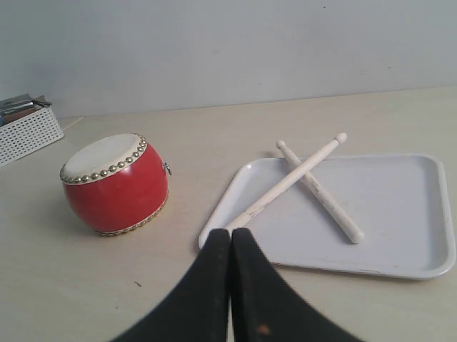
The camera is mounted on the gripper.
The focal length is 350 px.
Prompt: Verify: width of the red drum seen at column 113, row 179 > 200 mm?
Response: No.

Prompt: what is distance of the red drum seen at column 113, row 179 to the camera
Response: Approximately 439 mm.

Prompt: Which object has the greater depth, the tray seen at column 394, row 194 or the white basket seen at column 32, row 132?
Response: The white basket.

